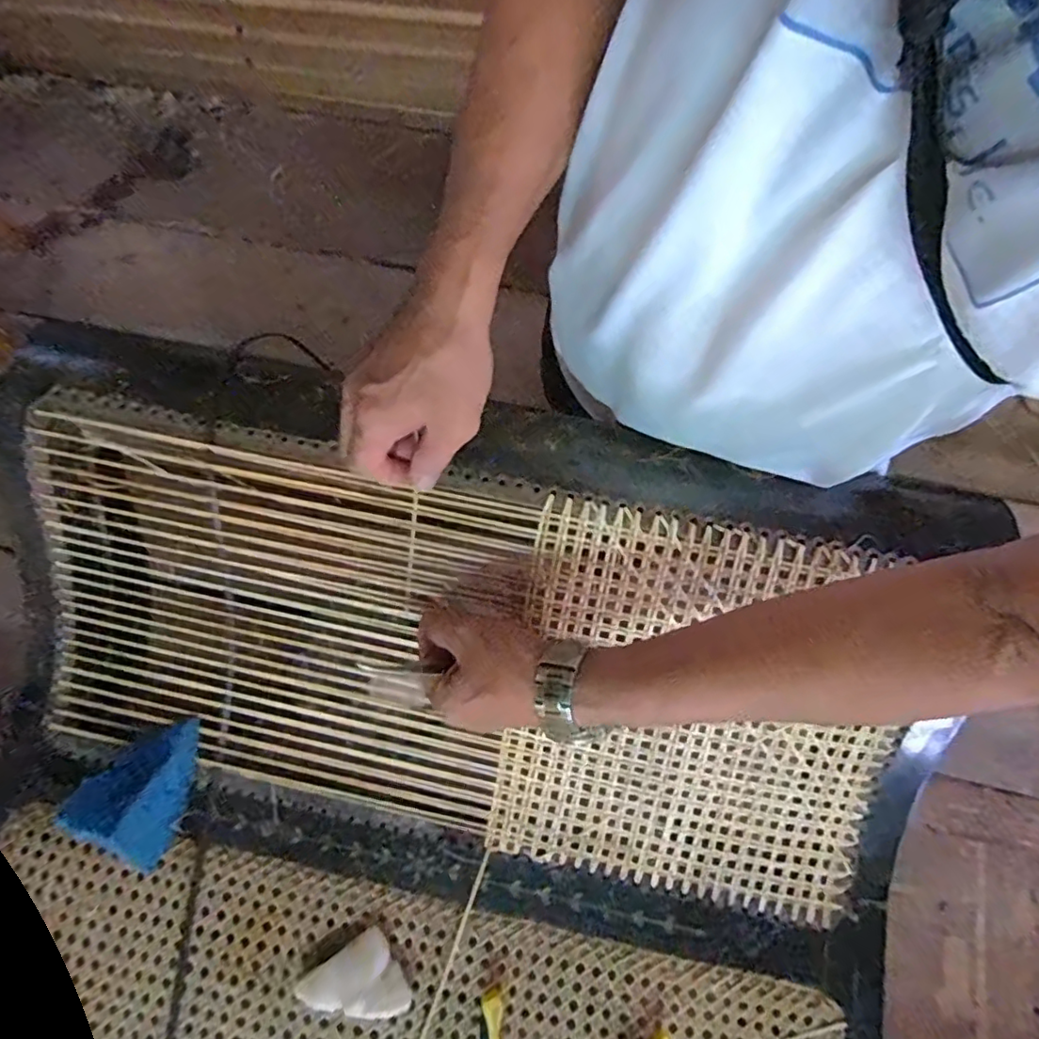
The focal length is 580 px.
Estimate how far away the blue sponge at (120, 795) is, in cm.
47.8
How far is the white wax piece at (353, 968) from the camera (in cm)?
45.0
